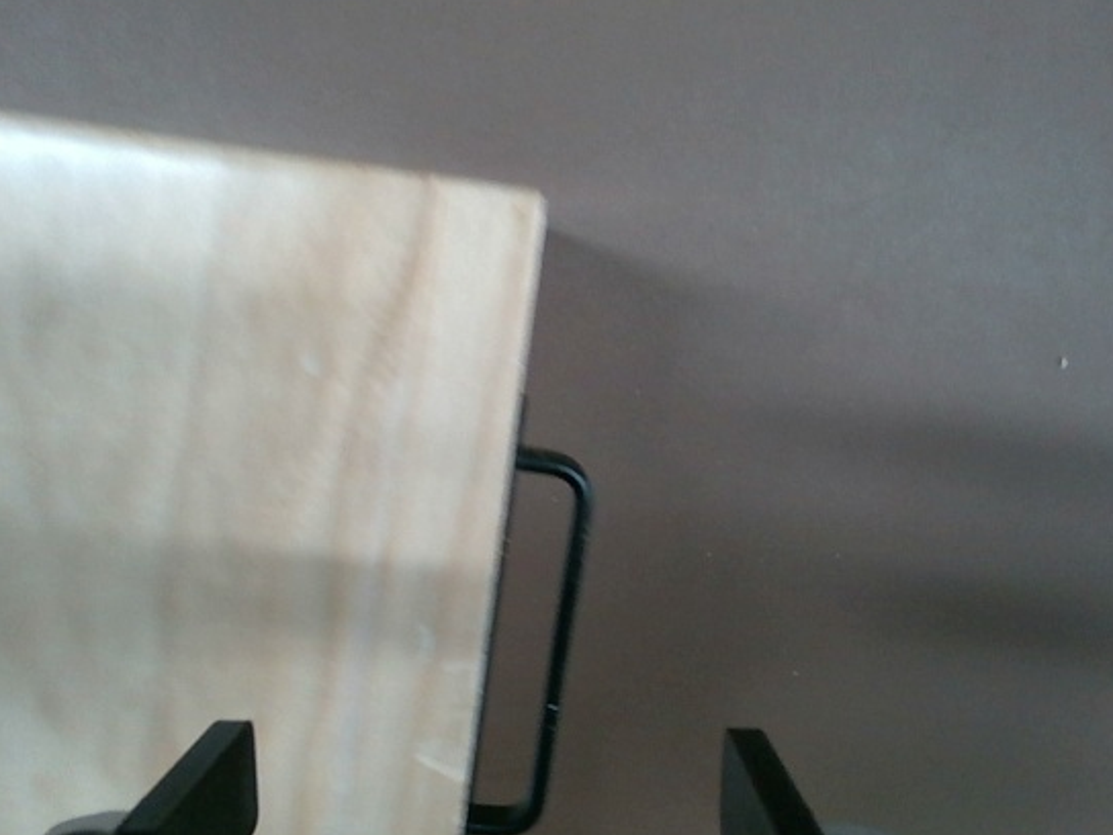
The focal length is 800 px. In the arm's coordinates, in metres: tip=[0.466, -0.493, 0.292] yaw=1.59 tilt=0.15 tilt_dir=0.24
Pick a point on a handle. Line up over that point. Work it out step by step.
Handle: pixel (559, 629)
Spot straight below the gripper: (498, 604)
Offset right in the image ≈ 0.022 m
Offset up in the image ≈ -0.037 m
Image right, in the arm's axes = (cos(yaw), sin(yaw)) = (cos(1.59), sin(1.59)) = (-0.019, 1.000)
Image up, in the arm's axes = (-sin(yaw), cos(yaw)) = (-1.000, -0.019)
Move = offset right × image right + offset up × image up = 0.022 × (-0.019, 1.000) + (-0.037) × (-1.000, -0.019) = (0.037, 0.023) m
New position = tip + move = (0.466, -0.493) + (0.037, 0.023) = (0.503, -0.470) m
Distance to move = √(0.037² + 0.023²) = 0.044 m
Lined up already (within 0.02 m)? 0.044 ≥ 0.02, so no
